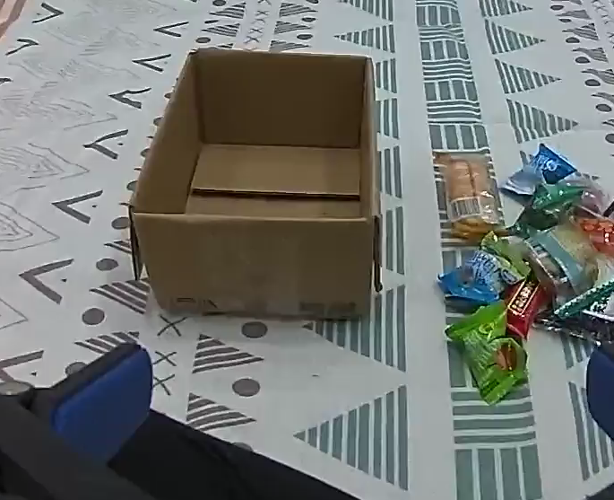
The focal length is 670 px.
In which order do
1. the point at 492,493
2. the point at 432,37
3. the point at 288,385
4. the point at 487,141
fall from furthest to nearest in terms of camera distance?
1. the point at 432,37
2. the point at 487,141
3. the point at 288,385
4. the point at 492,493

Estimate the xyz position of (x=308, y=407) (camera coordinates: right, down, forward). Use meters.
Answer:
(0.000, 0.100, 0.416)

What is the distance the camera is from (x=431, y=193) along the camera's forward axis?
540 millimetres

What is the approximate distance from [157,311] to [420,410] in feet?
0.640

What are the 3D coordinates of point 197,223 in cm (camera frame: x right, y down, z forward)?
(-6.4, -1.5, 38.7)

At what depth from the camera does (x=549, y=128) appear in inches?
23.74

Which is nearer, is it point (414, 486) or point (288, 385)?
point (414, 486)

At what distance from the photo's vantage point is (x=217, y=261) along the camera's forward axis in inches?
16.08

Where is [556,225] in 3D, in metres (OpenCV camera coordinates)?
(0.185, -0.016, 0.473)

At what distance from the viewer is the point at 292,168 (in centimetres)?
55.5

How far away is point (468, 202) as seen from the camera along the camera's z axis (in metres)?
0.502

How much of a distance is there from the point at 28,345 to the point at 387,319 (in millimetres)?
256

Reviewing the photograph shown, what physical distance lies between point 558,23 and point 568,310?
18.12 inches

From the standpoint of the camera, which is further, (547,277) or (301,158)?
(301,158)

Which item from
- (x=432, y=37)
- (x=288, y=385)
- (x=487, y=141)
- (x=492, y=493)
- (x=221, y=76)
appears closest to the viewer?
(x=492, y=493)

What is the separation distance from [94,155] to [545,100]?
1.453 feet

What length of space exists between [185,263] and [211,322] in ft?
0.208

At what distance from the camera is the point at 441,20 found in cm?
74.8

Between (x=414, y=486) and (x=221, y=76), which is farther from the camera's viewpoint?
(x=221, y=76)

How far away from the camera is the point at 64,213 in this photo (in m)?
0.532

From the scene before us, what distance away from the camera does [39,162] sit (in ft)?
1.899

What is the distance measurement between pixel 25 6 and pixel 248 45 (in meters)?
0.339

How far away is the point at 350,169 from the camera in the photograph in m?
0.554
